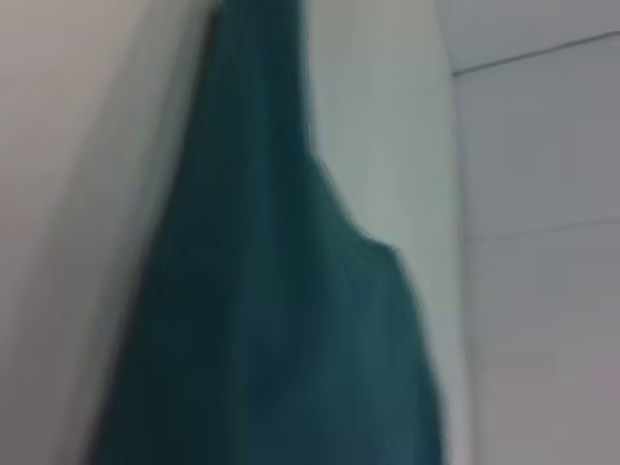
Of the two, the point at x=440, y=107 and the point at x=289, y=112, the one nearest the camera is the point at x=289, y=112.
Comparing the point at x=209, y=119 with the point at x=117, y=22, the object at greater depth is the point at x=209, y=119.
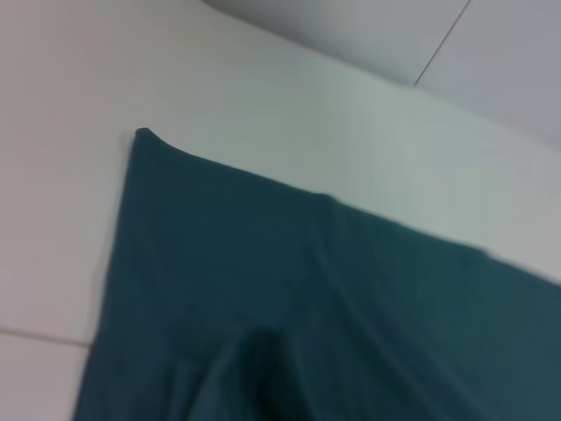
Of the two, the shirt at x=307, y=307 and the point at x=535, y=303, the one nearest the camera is the shirt at x=307, y=307.
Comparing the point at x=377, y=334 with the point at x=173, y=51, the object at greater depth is the point at x=173, y=51.
